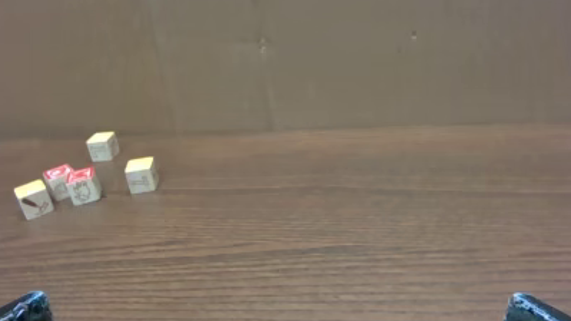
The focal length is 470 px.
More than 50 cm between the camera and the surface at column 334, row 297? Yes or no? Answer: No
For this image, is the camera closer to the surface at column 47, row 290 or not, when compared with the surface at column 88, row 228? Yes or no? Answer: Yes
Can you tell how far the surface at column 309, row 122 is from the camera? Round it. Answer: Roughly 64 cm.
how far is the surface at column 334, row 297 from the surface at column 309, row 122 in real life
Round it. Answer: Approximately 33 cm.
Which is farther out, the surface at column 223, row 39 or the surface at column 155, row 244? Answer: It would be the surface at column 223, row 39.
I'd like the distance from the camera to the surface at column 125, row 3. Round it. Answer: Estimated at 62 cm.
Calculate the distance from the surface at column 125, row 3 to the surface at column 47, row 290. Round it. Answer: approx 39 cm
